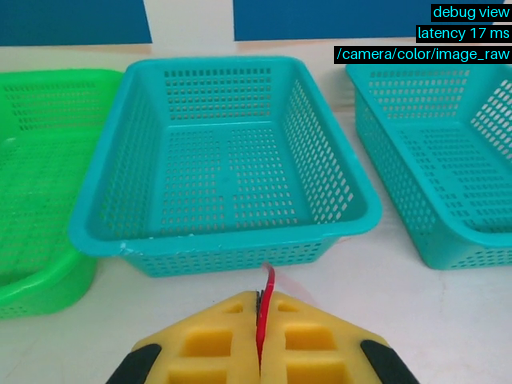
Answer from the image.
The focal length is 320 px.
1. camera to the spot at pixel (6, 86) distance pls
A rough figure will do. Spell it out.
forty-six centimetres
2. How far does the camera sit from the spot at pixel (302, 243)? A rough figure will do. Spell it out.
twenty-five centimetres
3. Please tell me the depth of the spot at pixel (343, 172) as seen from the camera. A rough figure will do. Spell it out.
thirty-two centimetres
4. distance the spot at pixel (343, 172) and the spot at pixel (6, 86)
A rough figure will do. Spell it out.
fifty centimetres
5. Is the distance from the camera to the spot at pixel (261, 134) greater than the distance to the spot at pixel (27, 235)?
yep
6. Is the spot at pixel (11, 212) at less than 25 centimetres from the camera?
nope
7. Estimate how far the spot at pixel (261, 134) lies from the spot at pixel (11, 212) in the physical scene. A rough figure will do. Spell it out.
thirty-six centimetres
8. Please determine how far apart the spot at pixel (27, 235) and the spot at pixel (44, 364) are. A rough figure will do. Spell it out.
sixteen centimetres
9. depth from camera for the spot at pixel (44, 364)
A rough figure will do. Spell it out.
twenty-seven centimetres
